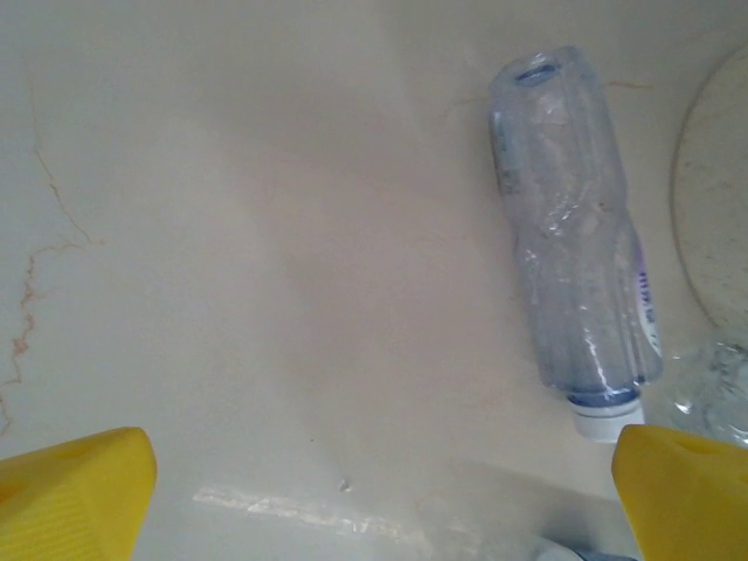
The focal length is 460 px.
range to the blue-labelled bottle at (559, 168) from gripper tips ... 16.0 centimeters.
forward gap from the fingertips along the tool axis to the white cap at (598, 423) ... 9.8 centimeters.
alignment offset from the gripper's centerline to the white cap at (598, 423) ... Right 10.5 centimeters, down 8.4 centimeters.
